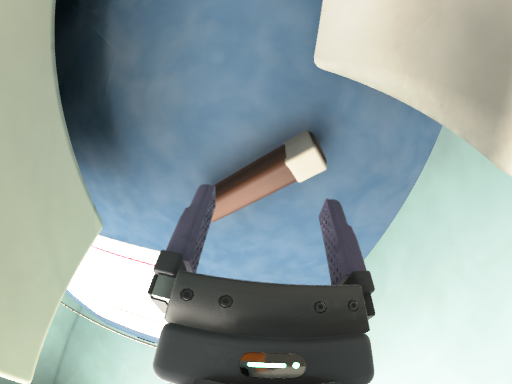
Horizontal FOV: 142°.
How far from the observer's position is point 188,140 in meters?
0.206

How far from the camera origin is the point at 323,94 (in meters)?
0.168

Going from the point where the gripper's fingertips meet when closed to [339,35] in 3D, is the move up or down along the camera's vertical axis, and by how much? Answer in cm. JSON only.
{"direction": "up", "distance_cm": 6.3}

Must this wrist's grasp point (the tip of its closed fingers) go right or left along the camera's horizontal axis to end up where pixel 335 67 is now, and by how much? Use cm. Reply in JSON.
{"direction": "right", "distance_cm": 2.1}

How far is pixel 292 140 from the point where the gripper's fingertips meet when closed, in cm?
8.5

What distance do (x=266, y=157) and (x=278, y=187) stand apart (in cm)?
3.4

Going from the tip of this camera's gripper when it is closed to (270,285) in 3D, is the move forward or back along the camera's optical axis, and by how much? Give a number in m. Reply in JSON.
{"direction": "back", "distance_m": 0.064}

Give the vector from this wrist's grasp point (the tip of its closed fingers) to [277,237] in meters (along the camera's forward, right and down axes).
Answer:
(0.160, 0.022, 0.059)

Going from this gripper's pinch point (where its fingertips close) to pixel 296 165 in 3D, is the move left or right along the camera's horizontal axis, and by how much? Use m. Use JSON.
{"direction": "right", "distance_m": 0.025}

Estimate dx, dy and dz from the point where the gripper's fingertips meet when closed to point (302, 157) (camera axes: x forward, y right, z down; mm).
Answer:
(34, 29, -34)

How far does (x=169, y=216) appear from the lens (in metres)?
0.280

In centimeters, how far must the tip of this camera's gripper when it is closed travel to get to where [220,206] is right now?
8.8

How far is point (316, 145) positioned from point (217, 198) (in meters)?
0.107

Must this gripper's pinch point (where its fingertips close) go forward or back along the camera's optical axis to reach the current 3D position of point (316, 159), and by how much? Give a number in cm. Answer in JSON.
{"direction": "forward", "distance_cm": 3.3}

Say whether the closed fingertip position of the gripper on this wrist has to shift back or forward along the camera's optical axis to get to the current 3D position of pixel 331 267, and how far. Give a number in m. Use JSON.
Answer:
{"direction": "back", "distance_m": 0.031}

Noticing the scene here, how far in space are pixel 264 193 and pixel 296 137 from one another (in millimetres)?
61

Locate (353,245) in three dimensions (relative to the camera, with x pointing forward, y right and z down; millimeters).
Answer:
(95, 50, 27)

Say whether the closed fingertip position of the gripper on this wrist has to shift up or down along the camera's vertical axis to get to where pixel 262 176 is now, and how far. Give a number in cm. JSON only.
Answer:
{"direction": "up", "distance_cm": 2.0}

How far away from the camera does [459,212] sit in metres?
0.593

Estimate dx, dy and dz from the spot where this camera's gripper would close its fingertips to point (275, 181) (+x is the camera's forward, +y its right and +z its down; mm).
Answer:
(51, 8, -16)
